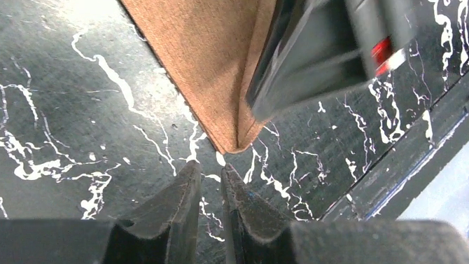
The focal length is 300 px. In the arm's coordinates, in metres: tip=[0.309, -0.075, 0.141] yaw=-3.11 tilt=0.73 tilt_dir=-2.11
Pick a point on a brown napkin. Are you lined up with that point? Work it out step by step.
Brown napkin: at (202, 36)
Spot straight below the gripper: (146, 113)
Error right in the image: about 0.051 m
Error up in the image: about 0.063 m
Image right, in the arm's axes = (cos(yaw), sin(yaw)) = (cos(-3.11), sin(-3.11)) = (-1.000, -0.032)
Image up, in the arm's axes = (-sin(yaw), cos(yaw)) = (0.032, -1.000)
Move = error right * image right + error up * image up = 0.051 * (-1.000, -0.032) + 0.063 * (0.032, -1.000) = (-0.049, -0.065) m
Target = tip + move = (0.309, -0.075) + (-0.049, -0.065) = (0.260, -0.140) m
Length of the move = sqrt((-0.049)^2 + (-0.065)^2) = 0.081 m
Lined up (within 0.02 m)? 0.081 >= 0.02, so no
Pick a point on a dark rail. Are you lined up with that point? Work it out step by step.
Dark rail: at (412, 162)
Spot straight below the gripper: (146, 113)
Error right in the image: about 0.392 m
Error up in the image: about -0.112 m
Image right, in the arm's axes = (cos(yaw), sin(yaw)) = (cos(-3.11), sin(-3.11)) = (-1.000, -0.032)
Image up, in the arm's axes = (-sin(yaw), cos(yaw)) = (0.032, -1.000)
Move = error right * image right + error up * image up = 0.392 * (-1.000, -0.032) + (-0.112) * (0.032, -1.000) = (-0.396, 0.099) m
Target = tip + move = (0.309, -0.075) + (-0.396, 0.099) = (-0.087, 0.024) m
Length of the move = sqrt((-0.396)^2 + 0.099^2) = 0.408 m
Lined up (within 0.02 m)? 0.408 >= 0.02, so no
